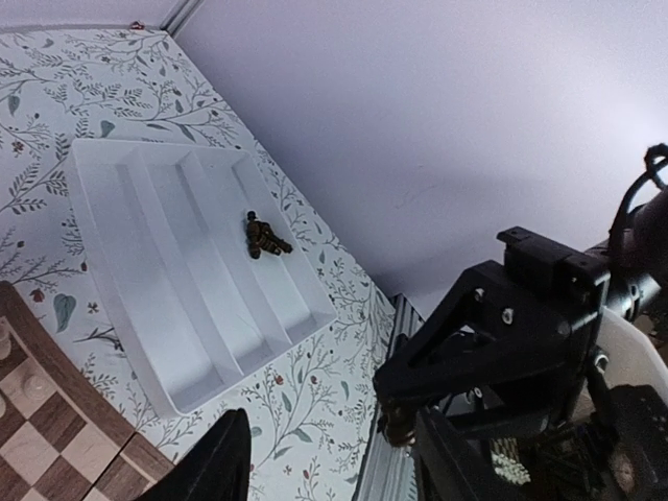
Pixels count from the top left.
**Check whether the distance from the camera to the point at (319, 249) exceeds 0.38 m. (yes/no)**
yes

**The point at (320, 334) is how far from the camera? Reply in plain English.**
Depth: 0.466 m.

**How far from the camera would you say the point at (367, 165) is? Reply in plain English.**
Looks like 0.621 m.

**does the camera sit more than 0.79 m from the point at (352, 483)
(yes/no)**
no

